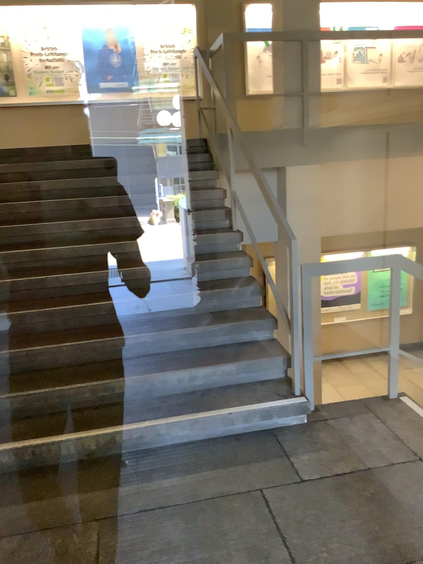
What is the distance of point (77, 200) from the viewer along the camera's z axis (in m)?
1.14

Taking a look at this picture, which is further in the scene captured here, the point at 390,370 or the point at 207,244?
the point at 207,244

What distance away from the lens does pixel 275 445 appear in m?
2.62

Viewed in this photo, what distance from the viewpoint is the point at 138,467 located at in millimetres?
2477

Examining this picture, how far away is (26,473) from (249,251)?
2.11 meters

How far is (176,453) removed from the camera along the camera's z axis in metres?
2.57

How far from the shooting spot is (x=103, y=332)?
1455mm

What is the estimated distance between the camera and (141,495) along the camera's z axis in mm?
2260

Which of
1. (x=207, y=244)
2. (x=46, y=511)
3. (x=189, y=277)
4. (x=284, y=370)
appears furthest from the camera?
(x=207, y=244)

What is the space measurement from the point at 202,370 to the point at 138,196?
2.09 metres

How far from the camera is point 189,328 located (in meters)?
3.22

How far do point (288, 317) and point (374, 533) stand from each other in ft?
4.25

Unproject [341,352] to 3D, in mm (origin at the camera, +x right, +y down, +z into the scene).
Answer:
(835, 489, 2977)

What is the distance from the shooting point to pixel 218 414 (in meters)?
2.70

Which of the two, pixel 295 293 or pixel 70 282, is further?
pixel 295 293

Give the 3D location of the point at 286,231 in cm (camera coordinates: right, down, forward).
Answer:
(44, -26, 270)

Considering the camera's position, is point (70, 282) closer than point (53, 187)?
No

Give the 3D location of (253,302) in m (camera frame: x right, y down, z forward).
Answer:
(0.32, 0.19, 3.45)

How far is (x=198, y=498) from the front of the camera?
223 centimetres

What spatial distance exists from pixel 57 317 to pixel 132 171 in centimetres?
357

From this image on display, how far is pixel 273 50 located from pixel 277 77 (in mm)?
246

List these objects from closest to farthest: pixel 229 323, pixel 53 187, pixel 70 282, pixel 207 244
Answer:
pixel 53 187, pixel 70 282, pixel 229 323, pixel 207 244

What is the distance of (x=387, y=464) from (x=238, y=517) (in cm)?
84
